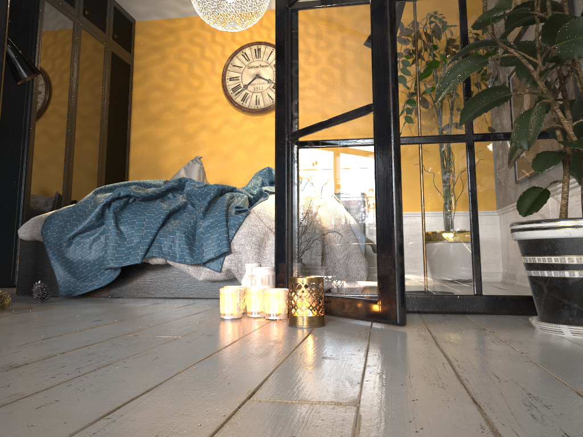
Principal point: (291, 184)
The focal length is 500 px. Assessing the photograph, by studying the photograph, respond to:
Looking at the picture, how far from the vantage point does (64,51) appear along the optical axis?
4.00 m

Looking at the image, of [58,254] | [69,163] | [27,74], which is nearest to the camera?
[58,254]

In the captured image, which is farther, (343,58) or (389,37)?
(343,58)

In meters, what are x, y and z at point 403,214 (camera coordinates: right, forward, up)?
(0.42, 1.87, -0.11)

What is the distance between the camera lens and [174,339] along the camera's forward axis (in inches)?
49.1

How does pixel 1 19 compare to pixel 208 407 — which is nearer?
pixel 208 407

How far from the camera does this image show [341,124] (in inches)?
66.4

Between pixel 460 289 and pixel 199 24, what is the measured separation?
415 centimetres

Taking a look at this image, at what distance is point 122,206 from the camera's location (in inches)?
101

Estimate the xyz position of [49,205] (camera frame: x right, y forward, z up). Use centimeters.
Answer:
(-181, 377, -16)

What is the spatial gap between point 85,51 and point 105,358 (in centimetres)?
385

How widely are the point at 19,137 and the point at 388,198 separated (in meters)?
3.09

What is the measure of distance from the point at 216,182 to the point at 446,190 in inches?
127

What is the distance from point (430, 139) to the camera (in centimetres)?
188

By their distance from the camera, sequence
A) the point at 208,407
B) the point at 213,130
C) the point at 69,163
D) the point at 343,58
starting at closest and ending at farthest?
1. the point at 208,407
2. the point at 343,58
3. the point at 69,163
4. the point at 213,130

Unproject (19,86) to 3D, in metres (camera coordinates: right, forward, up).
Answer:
(-1.97, 3.65, 0.71)

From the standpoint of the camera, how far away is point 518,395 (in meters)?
0.73

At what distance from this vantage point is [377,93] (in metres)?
1.53

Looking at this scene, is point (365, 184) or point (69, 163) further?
point (69, 163)

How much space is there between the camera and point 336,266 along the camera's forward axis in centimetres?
165

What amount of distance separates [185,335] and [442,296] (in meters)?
0.94

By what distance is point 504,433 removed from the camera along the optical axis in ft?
1.89

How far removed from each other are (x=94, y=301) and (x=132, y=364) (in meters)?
1.50
